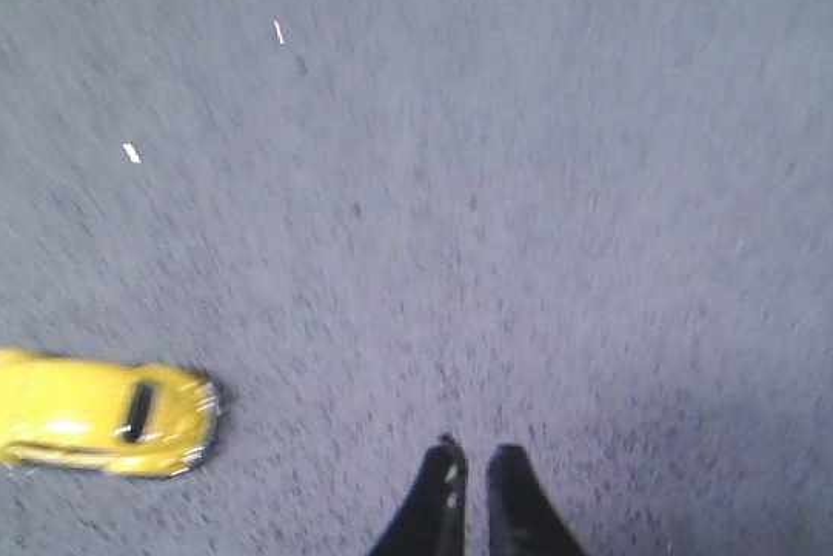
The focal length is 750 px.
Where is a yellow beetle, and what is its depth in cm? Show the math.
Position in the image: (131, 419)
Edge pixels: (88, 466), (97, 362)
Size in the image = √((97 - 88)² + (466 - 362)²) = 104 px
Physical size ≈ 4.4 cm
Distance = focal length × physical size / size in the image = 750 × 4.4 / 104 = 31.7 cm
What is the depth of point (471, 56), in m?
0.425
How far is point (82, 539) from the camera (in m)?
0.324
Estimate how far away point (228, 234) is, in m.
0.379
